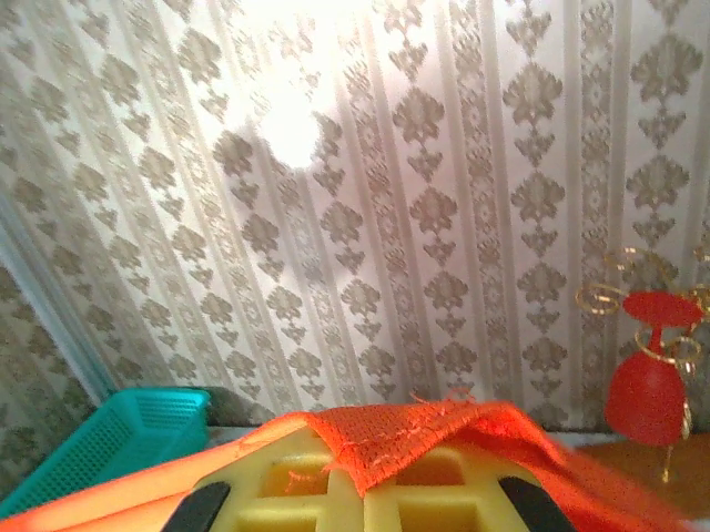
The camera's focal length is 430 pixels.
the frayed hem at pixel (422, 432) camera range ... 3 inches
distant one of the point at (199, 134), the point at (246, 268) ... the point at (246, 268)
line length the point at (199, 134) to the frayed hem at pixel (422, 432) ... 26 inches
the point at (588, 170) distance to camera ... 22 inches
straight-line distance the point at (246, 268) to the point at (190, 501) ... 28 inches
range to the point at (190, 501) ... 2 inches
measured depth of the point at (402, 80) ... 22 inches
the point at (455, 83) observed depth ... 21 inches
